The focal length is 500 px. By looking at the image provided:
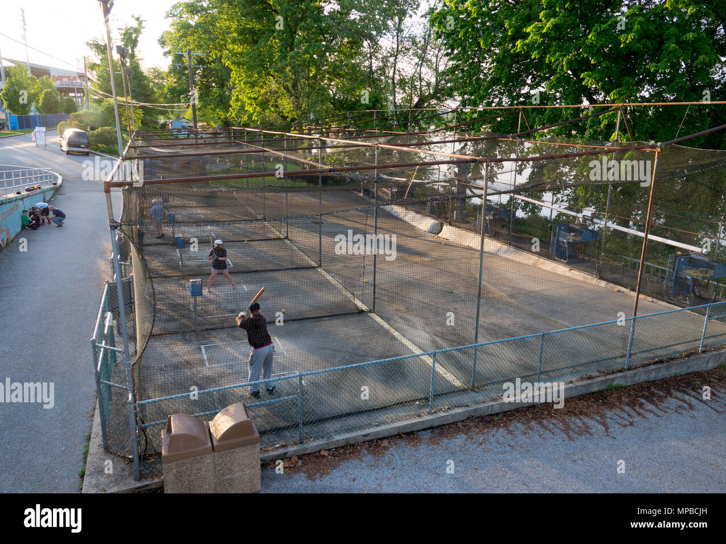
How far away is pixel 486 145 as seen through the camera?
21.0 meters

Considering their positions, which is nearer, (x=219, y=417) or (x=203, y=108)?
(x=219, y=417)

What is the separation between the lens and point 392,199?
23618 millimetres

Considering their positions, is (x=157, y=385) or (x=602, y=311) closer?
(x=157, y=385)

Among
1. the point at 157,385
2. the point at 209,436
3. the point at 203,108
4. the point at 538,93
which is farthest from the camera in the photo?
the point at 203,108

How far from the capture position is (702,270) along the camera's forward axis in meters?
12.2

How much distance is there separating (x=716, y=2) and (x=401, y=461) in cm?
1784

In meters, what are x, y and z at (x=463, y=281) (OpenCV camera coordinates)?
(3.10, 0.31, 15.52)

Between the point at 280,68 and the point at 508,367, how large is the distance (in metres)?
25.1

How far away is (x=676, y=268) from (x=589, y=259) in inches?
130

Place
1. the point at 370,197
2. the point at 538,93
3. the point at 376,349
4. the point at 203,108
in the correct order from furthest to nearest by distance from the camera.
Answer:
the point at 203,108, the point at 370,197, the point at 538,93, the point at 376,349

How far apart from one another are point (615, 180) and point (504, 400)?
772cm

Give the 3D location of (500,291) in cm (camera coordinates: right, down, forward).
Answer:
(399, 57, 1459)

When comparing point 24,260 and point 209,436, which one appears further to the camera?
point 24,260

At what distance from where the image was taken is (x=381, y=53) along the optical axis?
32.4 metres

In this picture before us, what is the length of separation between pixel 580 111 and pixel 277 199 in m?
13.2

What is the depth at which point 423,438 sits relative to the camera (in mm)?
7788

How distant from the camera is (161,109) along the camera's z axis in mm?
59374

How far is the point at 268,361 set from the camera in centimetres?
859

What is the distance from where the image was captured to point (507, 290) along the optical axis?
14697mm

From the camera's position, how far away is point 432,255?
18.3 metres

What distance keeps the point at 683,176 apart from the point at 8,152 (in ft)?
142

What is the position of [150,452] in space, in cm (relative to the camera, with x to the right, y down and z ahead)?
(-291, 248, 693)
